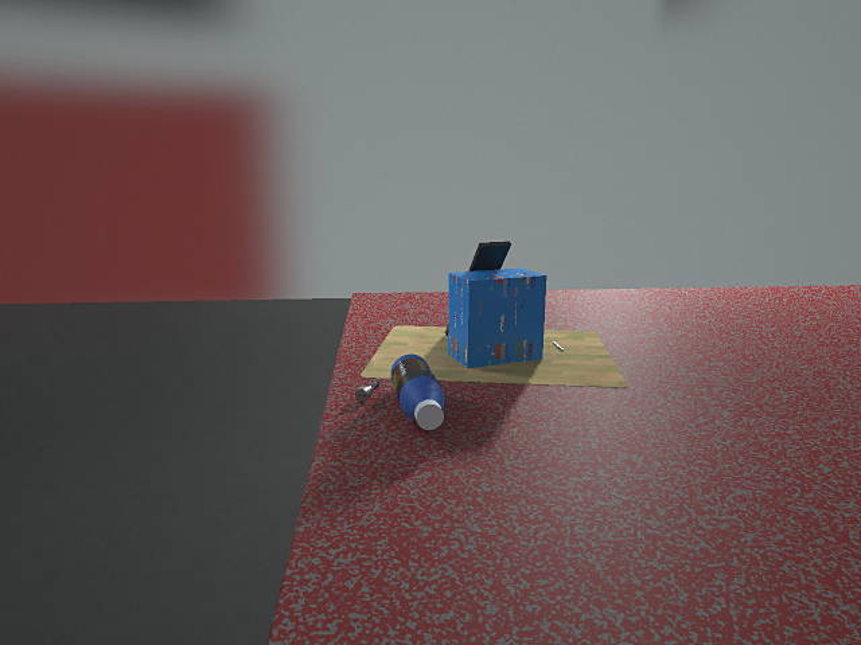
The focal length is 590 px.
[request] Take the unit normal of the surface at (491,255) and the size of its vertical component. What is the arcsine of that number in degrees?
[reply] About 38°
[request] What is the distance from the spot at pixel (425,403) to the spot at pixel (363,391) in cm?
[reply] About 13 centimetres
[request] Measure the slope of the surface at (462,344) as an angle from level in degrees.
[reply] About 90°
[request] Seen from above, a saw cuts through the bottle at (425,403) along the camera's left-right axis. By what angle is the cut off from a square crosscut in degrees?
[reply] About 10°
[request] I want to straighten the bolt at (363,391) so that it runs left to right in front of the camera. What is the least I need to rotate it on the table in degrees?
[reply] About 70°
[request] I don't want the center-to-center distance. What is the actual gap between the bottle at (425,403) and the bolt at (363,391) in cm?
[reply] About 2 centimetres
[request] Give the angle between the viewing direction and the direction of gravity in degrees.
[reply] About 76°
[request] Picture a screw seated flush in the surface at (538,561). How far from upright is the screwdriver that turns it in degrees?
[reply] About 0°
